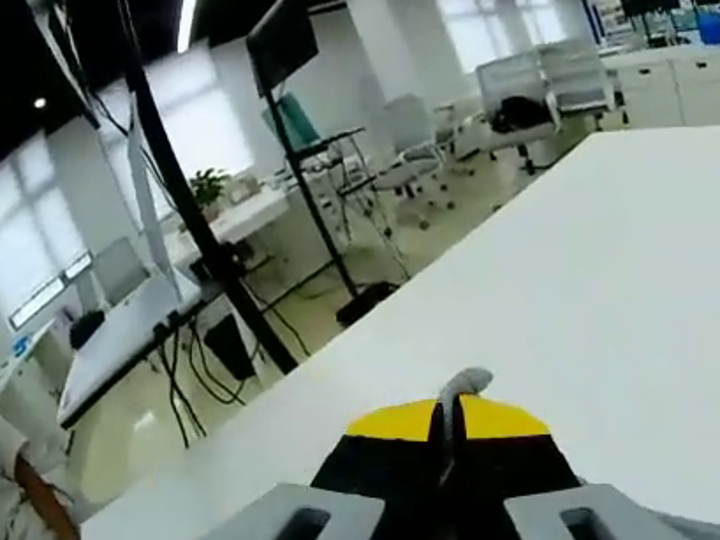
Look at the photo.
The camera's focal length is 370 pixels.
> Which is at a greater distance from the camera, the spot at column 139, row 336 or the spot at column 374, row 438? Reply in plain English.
Probably the spot at column 139, row 336.
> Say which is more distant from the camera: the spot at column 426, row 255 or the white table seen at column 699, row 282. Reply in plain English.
the spot at column 426, row 255
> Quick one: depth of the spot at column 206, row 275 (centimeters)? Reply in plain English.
Its depth is about 57.0cm.
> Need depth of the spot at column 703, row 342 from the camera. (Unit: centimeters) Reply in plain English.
Around 18.3cm.
